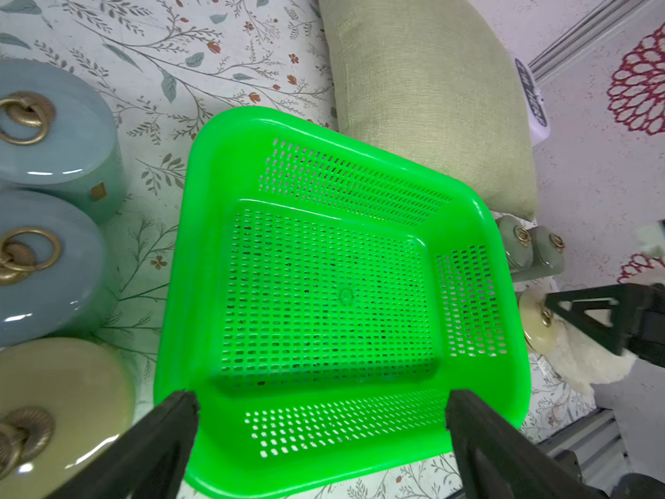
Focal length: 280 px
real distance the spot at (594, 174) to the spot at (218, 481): 859 mm
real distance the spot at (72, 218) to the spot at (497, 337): 412 mm
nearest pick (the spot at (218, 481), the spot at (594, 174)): the spot at (218, 481)
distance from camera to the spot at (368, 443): 213 mm
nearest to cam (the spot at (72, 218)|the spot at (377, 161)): the spot at (72, 218)
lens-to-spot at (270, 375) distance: 269 mm
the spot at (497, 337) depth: 341 mm
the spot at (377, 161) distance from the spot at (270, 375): 225 mm
